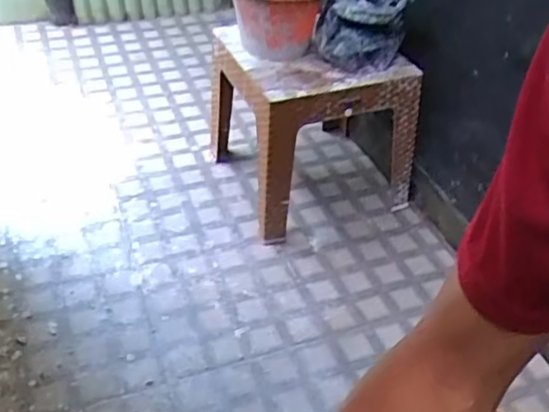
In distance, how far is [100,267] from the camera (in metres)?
1.591

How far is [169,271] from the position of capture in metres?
1.618

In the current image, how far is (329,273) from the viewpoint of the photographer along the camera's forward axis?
5.437ft

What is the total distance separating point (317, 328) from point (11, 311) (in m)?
0.716

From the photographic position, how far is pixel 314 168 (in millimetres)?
1956

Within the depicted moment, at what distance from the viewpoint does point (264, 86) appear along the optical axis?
1504mm

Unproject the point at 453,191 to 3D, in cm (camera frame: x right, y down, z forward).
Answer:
(49.4, -3.9, 170.2)

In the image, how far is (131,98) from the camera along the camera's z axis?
207.0 cm

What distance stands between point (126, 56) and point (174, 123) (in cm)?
33.2

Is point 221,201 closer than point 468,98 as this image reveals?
No

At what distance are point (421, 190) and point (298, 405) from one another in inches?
29.89

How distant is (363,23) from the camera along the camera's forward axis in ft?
4.978

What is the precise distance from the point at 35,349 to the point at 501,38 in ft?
4.089

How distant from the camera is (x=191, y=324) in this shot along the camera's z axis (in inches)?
59.22

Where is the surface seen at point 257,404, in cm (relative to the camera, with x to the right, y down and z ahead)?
(-3.6, 42.8, 133.9)

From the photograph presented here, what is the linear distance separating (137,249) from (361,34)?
2.604ft

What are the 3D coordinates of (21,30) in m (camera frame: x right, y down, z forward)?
(-0.840, -0.582, 2.125)

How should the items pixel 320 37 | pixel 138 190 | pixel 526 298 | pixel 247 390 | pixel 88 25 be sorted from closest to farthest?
pixel 526 298 < pixel 247 390 < pixel 320 37 < pixel 138 190 < pixel 88 25

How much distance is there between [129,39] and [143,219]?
2.671 ft

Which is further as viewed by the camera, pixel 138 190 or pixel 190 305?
pixel 138 190

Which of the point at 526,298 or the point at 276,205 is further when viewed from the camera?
the point at 276,205

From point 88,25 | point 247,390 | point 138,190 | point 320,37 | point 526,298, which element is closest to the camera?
point 526,298

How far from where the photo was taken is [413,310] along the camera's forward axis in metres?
1.564
